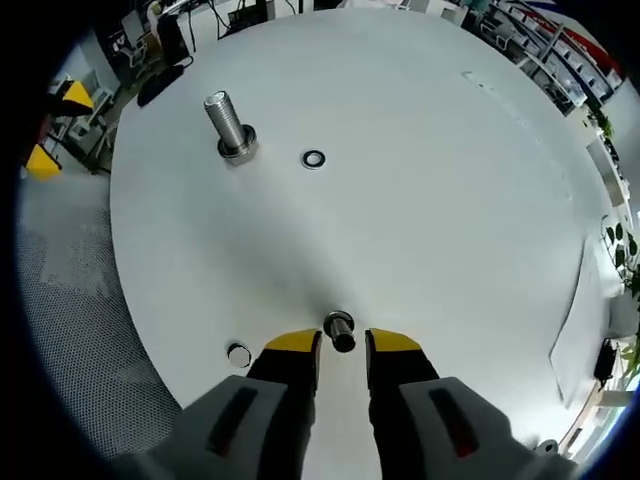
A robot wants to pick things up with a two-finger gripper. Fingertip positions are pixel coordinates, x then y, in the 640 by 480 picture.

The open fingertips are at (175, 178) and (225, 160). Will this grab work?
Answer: No

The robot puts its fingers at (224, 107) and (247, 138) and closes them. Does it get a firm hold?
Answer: Yes

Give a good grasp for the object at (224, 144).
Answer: [[204, 132], [254, 118]]

